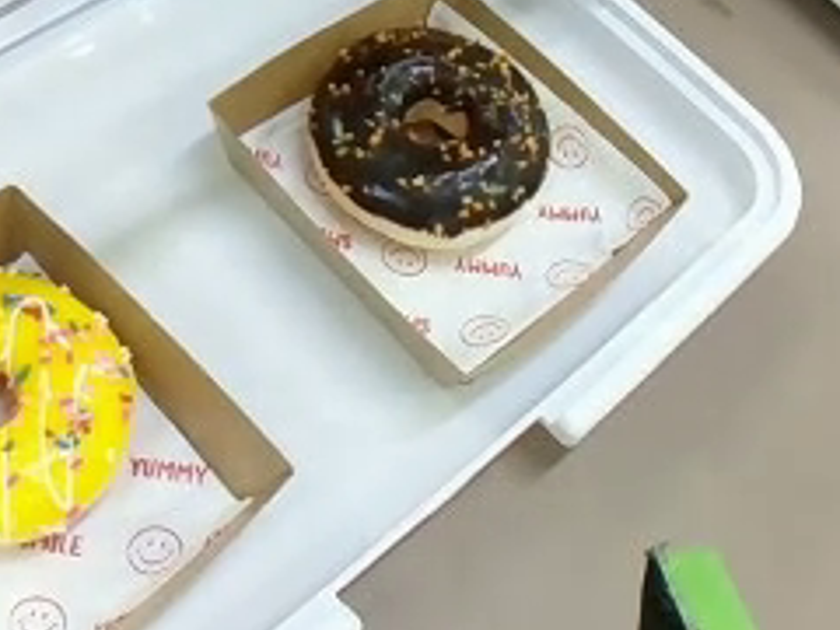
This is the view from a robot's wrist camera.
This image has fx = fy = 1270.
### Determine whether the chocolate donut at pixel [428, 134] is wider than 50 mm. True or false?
True.

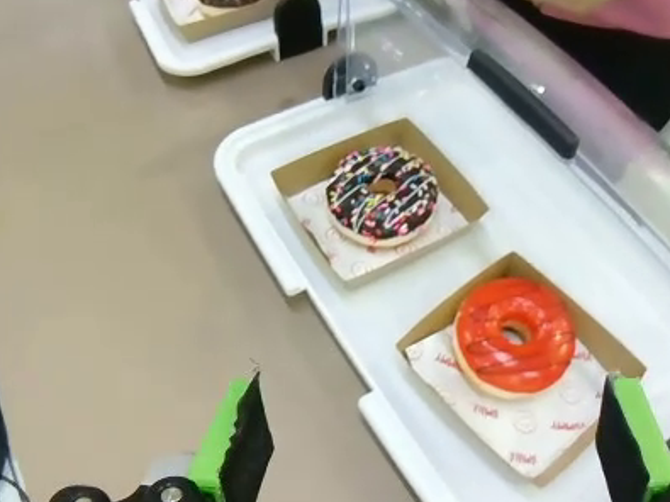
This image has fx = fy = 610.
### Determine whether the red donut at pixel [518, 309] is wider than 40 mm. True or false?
True.

